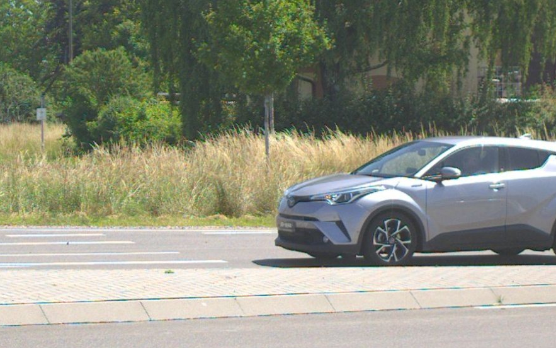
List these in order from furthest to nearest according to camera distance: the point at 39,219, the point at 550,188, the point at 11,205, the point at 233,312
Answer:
the point at 11,205
the point at 39,219
the point at 550,188
the point at 233,312

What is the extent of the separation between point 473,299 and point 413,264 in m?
4.40

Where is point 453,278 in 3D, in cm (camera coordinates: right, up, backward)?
(175, -104, -2177)

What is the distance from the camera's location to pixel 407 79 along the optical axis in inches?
2807

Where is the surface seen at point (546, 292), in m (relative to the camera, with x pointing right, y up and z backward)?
(2.63, -1.16, -21.30)

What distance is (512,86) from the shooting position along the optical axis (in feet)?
220

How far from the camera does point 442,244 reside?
25199 mm

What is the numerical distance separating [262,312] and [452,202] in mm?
6442

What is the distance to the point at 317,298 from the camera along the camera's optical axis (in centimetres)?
1976

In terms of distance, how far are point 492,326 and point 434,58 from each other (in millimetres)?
44783

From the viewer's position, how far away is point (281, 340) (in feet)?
56.6

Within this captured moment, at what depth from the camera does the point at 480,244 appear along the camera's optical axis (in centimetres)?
2553

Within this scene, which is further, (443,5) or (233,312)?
(443,5)

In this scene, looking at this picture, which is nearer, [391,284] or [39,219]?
[391,284]

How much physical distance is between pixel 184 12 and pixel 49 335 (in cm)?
5104

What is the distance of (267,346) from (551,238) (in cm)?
980

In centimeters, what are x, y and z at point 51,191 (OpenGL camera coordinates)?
(-384, -30, -3652)

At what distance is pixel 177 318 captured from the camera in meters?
18.8

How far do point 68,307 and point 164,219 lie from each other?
616 inches

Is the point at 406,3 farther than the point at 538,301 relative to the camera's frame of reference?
Yes

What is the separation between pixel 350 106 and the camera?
2468 inches

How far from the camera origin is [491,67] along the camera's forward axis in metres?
71.9

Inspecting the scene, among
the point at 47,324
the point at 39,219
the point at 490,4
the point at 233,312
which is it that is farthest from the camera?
the point at 490,4
